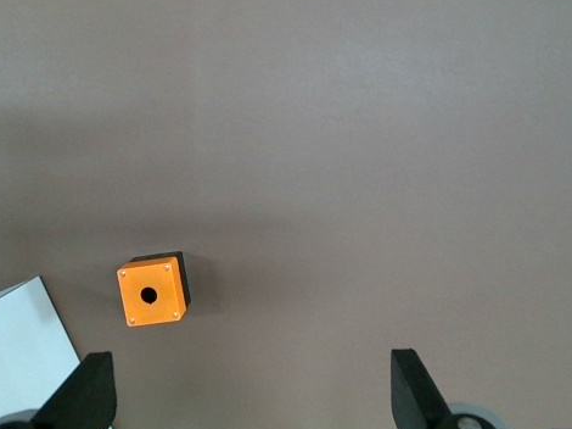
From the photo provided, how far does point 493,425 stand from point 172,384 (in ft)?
2.194

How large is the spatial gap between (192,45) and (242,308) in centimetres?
37.1

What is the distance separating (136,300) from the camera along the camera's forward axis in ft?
2.016

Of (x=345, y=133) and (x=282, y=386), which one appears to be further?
(x=282, y=386)

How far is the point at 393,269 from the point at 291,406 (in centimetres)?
25.2

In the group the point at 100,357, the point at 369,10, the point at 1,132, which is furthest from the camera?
the point at 1,132

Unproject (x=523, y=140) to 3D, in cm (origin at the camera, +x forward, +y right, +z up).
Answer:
(62.7, 32.0, 9.9)

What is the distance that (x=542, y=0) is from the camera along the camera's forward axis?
0.594 metres

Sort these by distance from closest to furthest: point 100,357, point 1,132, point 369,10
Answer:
point 100,357, point 369,10, point 1,132

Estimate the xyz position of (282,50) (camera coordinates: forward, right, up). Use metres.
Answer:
(0.615, -0.004, 0.218)

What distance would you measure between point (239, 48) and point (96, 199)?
0.288 metres

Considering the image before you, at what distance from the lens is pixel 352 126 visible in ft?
2.069

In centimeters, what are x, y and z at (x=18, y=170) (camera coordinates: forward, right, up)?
(65.4, -37.5, 6.3)

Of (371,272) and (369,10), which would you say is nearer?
(369,10)

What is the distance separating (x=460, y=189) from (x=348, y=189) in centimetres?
15.3

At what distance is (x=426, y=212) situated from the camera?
0.649 meters

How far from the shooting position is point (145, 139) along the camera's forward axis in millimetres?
642

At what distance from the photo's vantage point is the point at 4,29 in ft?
2.034

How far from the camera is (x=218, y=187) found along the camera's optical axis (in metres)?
0.651

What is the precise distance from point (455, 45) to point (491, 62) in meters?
0.052

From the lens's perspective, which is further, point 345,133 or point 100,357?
point 345,133

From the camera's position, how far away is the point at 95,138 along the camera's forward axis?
0.643 metres

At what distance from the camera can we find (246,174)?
0.647 m
